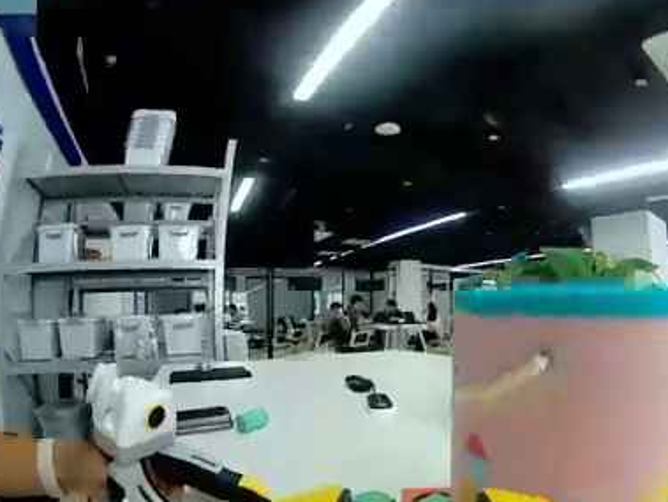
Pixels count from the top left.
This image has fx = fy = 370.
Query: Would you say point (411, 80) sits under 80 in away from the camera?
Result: no
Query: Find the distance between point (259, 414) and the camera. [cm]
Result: It's 57.2 cm away.
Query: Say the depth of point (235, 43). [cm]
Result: Looks like 232.8 cm.
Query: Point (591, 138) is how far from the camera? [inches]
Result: The depth is 114.8 in.
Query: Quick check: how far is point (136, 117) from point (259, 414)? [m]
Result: Straight line: 2.330 m.
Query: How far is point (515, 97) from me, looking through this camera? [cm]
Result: Depth: 267.1 cm.
